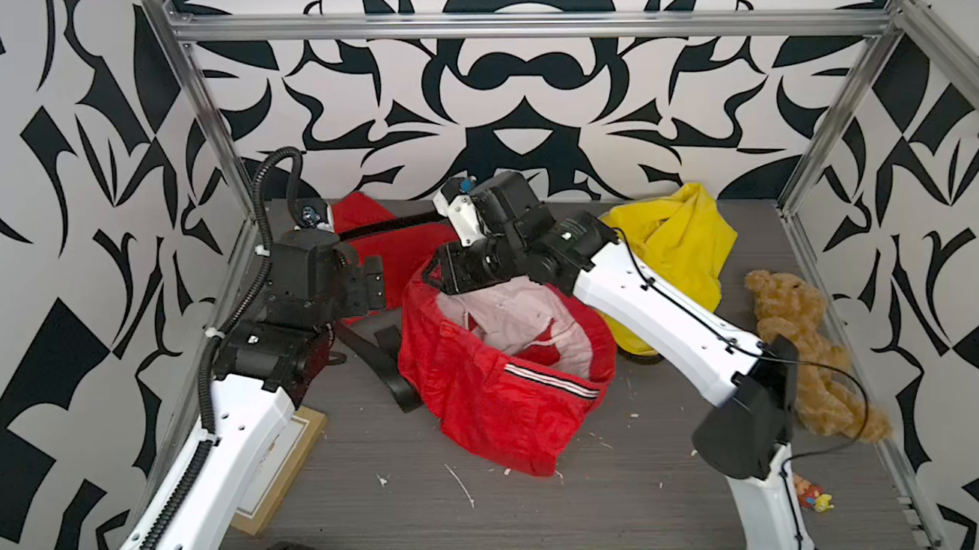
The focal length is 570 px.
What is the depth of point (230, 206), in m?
1.228
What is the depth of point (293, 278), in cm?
54.1
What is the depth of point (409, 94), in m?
1.070
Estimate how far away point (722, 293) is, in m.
1.049
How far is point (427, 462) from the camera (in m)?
0.885
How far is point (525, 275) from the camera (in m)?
0.624
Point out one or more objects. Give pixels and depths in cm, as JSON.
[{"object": "brown teddy bear", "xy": [787, 306], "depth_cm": 97.3}]
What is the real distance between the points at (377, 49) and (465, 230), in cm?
46.4
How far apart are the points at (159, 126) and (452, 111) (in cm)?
50.8
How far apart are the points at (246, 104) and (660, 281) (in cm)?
88.1
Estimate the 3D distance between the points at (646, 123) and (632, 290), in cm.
65.3
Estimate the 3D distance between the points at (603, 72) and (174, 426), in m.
0.973
